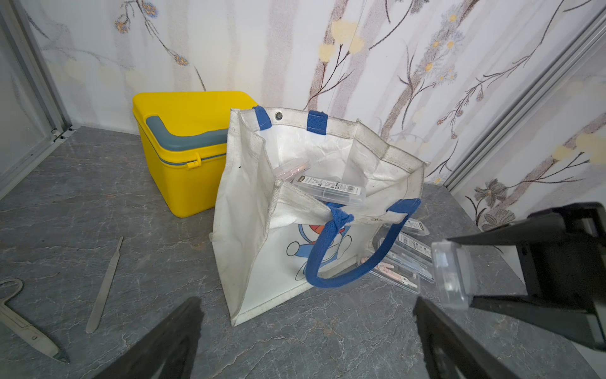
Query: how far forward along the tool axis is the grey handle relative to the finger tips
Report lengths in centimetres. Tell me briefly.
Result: Roughly 22.5 cm ahead of the tips.
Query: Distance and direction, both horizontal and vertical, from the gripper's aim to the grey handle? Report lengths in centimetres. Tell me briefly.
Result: You'd go 17.6 cm to the left and 0.6 cm up.
